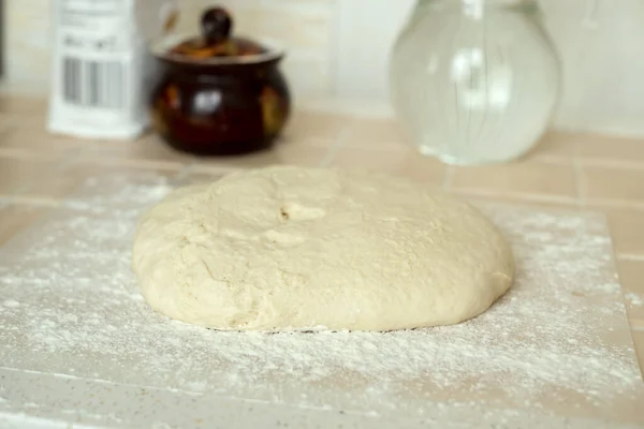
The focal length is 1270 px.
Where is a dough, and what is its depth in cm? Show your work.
Pixel: (317, 253)
Edge pixels: (133, 250), (513, 263)
Apparent span = √((513 - 133)² + (263 - 250)²) = 380 px
Real span ≈ 25.3 cm
Distance from the camera = focal length · real span / apparent span = 1270 · 25.3 / 380 = 84.6 cm
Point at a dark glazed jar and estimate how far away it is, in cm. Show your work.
Pixel: (219, 91)
Edge pixels: (155, 53), (282, 128)
Apparent span = √((282 - 155)² + (128 - 53)²) = 147 px
Real span ≈ 12.5 cm
Distance from the camera = focal length · real span / apparent span = 1270 · 12.5 / 147 = 108.0 cm
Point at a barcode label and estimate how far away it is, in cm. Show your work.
Pixel: (93, 83)
Edge pixels: (62, 75), (125, 90)
Apparent span = √((125 - 62)² + (90 - 75)²) = 65 px
Real span ≈ 5.6 cm
Distance from the camera = focal length · real span / apparent span = 1270 · 5.6 / 65 = 109.4 cm
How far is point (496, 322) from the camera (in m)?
0.832
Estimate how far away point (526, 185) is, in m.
1.050
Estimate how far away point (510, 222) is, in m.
0.968
